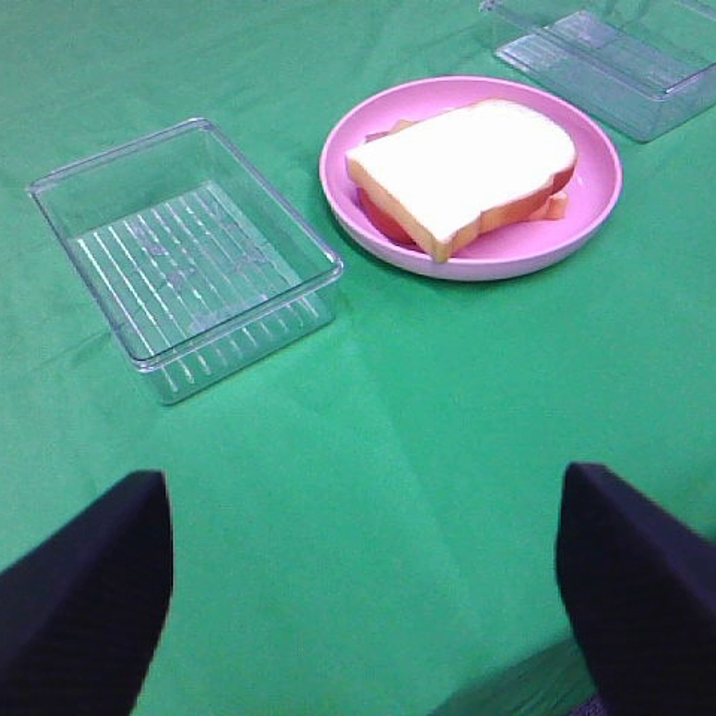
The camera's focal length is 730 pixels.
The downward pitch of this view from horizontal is 52 deg.
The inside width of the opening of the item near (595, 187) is 18.8 centimetres.
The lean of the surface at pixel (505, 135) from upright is 87 deg.
